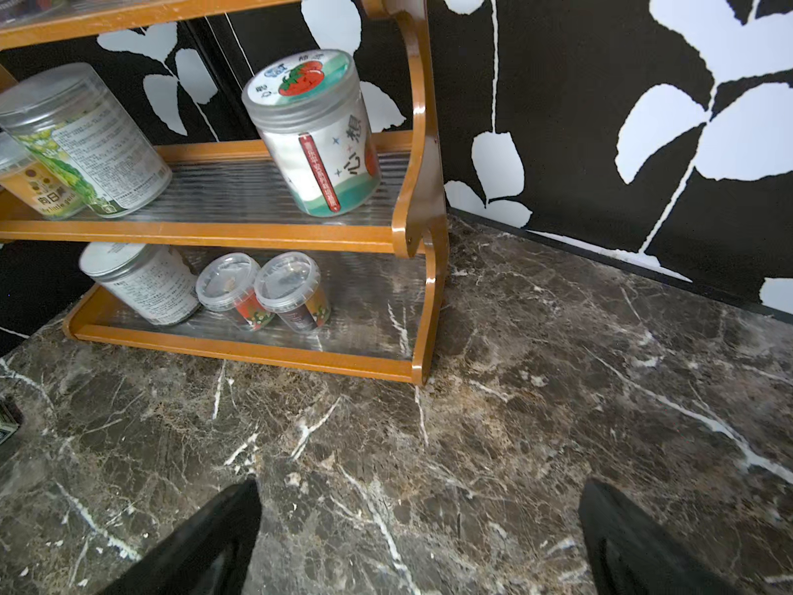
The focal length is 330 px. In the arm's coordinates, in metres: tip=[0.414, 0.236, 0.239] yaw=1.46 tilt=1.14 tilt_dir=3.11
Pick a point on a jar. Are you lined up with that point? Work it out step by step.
Jar: at (302, 97)
Spot straight below the gripper: (460, 557)
Error right in the picture ≈ -0.075 m
Error up in the picture ≈ 0.219 m
Picture right, in the arm's axes = (cos(yaw), sin(yaw)) = (cos(1.46), sin(1.46)) = (0.111, 0.994)
Picture up, in the arm's axes = (-sin(yaw), cos(yaw)) = (-0.994, 0.111)
Move = error right × picture right + error up × picture up = -0.075 × (0.111, 0.994) + 0.219 × (-0.994, 0.111) = (-0.226, -0.050) m
Goal = tip + move = (0.414, 0.236) + (-0.226, -0.050) = (0.188, 0.186) m
Distance to move = √((-0.226)² + (-0.050)²) = 0.231 m
Lined up (within 0.02 m)? 0.231 ≥ 0.02, so no
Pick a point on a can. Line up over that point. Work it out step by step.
Can: at (146, 275)
Spot straight below the gripper: (460, 557)
Error right in the picture ≈ -0.336 m
Error up in the picture ≈ 0.240 m
Picture right, in the arm's axes = (cos(yaw), sin(yaw)) = (cos(1.46), sin(1.46)) = (0.111, 0.994)
Picture up, in the arm's axes = (-sin(yaw), cos(yaw)) = (-0.994, 0.111)
Move = error right × picture right + error up × picture up = -0.336 × (0.111, 0.994) + 0.240 × (-0.994, 0.111) = (-0.276, -0.307) m
Goal = tip + move = (0.414, 0.236) + (-0.276, -0.307) = (0.138, -0.071) m
Distance to move = √((-0.276)² + (-0.307)²) = 0.413 m
Lined up before moving (within 0.02 m)? 0.413 ≥ 0.02, so no
